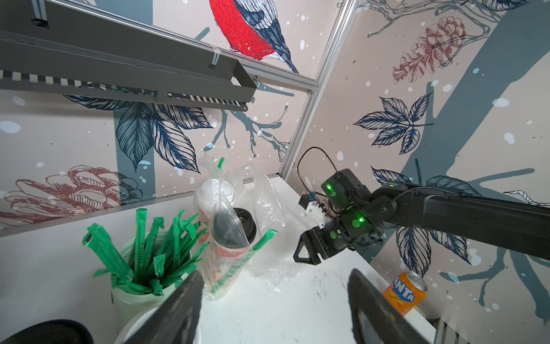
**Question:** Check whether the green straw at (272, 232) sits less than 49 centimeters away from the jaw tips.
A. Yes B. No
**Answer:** A.

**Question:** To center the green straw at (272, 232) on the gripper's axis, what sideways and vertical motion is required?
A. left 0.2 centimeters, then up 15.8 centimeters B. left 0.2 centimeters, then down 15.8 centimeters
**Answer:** B.

